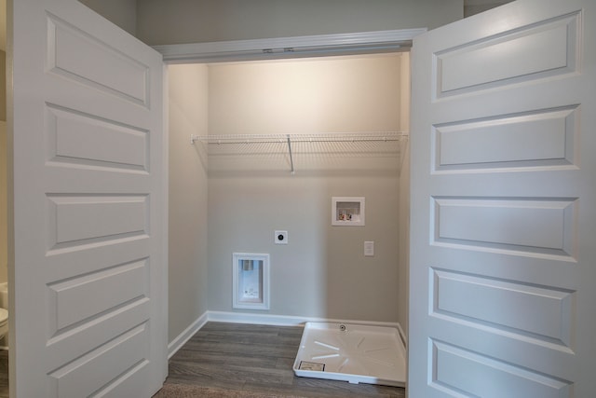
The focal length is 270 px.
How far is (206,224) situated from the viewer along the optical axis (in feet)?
8.81

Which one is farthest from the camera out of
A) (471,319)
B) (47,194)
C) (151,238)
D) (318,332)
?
(318,332)

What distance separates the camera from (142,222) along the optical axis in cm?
152

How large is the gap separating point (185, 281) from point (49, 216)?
1.41 m

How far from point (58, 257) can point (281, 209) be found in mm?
1734

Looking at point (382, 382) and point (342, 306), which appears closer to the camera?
point (382, 382)

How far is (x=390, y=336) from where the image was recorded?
7.87ft

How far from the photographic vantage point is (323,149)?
2537 mm

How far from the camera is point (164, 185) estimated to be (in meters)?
1.70

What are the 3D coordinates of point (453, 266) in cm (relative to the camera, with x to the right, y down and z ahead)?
(77, 33, 131)

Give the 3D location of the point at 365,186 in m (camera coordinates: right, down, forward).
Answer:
(0.64, -0.11, 2.50)

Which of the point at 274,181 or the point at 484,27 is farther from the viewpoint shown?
the point at 274,181

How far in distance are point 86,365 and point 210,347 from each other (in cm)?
114

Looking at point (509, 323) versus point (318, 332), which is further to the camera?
point (318, 332)

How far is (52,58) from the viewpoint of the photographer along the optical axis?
3.50ft

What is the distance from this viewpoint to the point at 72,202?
114cm

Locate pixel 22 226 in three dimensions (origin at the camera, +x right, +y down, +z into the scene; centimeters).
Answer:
(-102, 10, 98)

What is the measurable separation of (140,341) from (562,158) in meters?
2.25

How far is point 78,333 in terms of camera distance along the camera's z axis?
46.4 inches

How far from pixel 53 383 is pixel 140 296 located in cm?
48

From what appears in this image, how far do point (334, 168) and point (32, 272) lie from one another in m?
2.12

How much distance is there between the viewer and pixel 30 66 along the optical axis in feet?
3.25

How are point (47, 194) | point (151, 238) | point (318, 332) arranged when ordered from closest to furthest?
point (47, 194), point (151, 238), point (318, 332)
